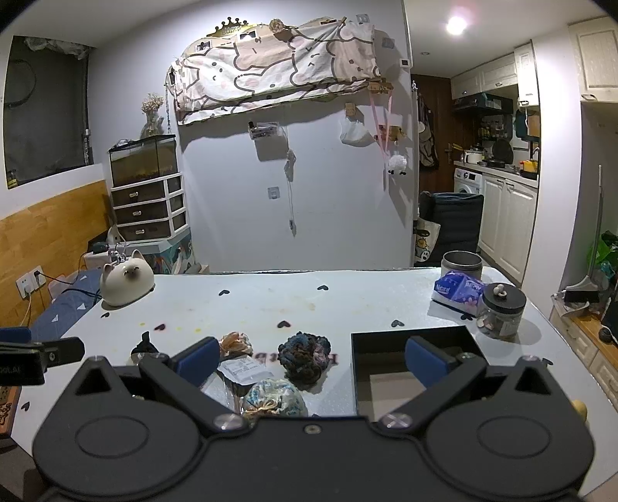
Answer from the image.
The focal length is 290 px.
Q: How far does the camera sit from point (x=259, y=248)? Round it.
A: Close to 1.4 metres.
Q: In the actual world, point (x=239, y=103) is how far from point (x=330, y=267)? Round it.
A: Approximately 0.9 metres.
Q: I'd like to know the distance between point (x=482, y=244) and point (x=352, y=142). Round it.
A: I'd say 2.0 metres.
Q: is point (x=239, y=103) behind point (x=330, y=267) depth-wise
A: no
Q: camera to point (x=393, y=372) distance pls
Round it.
A: Roughly 0.4 metres.
